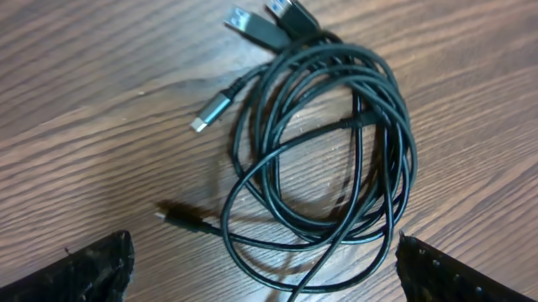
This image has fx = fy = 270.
If the coil at (x=405, y=159) were nudged slightly leftward in the image, would it get farther sideways from the silver-tipped plug at (x=211, y=111)?
Answer: no
Trimming the picture from its right side, which would disappear sooner: the coil at (x=405, y=159) or the small plug at (x=177, y=217)?
Answer: the coil
If the small plug at (x=177, y=217) were pushed a little toward the right edge of the frame, would it get farther from the centre?
Answer: no
